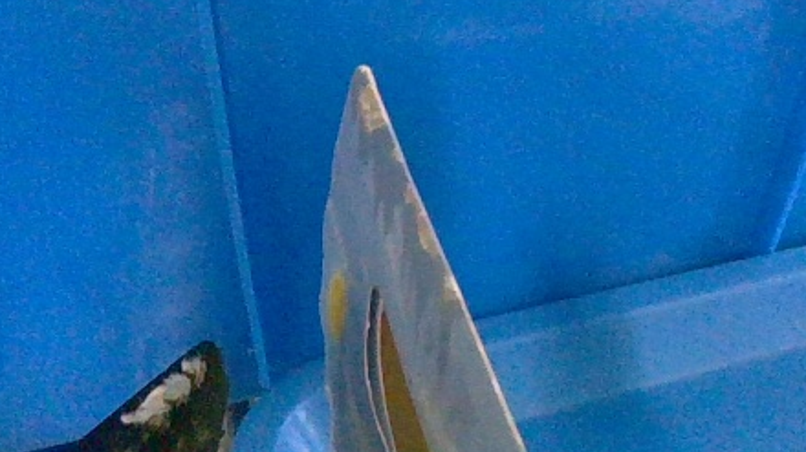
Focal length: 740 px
how far is the shallow blue plastic tray @ (669, 399) away from the gripper tips
A) 21.4 inches
B) 4.0 inches
C) 7.0 inches
D) 12.2 inches
C
